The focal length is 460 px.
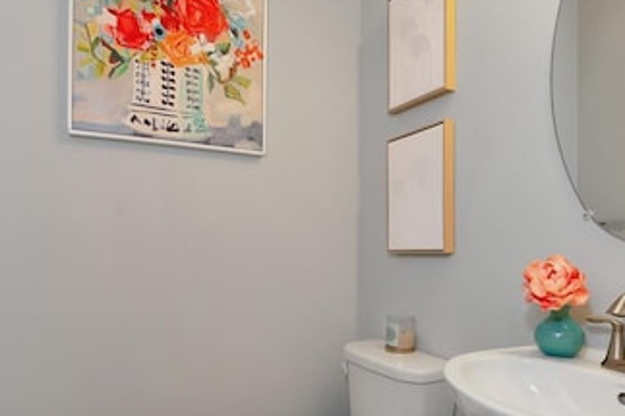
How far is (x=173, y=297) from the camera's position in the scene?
1.46 metres

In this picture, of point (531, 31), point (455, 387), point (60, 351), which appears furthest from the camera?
point (60, 351)

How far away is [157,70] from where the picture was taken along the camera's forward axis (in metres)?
1.46

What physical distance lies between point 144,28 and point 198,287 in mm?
799

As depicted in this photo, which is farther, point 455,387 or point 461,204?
point 461,204

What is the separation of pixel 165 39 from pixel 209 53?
0.44ft

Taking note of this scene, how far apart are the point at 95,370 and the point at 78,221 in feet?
1.42

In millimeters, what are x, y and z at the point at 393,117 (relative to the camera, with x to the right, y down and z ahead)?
(288, -303, 1567)

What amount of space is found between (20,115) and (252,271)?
784 millimetres

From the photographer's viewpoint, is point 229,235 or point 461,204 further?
point 229,235

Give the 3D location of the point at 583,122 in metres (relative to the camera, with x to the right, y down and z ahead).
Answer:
(0.60, -0.18, 0.96)

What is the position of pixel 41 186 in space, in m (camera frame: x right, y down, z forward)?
(-0.73, -0.05, 1.35)

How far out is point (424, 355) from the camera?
52.2 inches

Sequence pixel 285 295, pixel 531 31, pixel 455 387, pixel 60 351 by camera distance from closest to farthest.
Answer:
pixel 455 387
pixel 531 31
pixel 60 351
pixel 285 295

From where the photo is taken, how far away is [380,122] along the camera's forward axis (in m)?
1.64

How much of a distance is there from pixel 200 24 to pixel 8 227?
810 mm

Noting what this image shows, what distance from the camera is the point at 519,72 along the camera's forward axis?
1.11 m

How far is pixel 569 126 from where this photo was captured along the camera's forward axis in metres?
0.98

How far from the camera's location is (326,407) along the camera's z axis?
1640 mm

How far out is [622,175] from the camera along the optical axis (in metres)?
0.88

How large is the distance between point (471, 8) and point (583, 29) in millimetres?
356

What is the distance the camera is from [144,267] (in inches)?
56.5

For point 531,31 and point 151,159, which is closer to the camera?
point 531,31
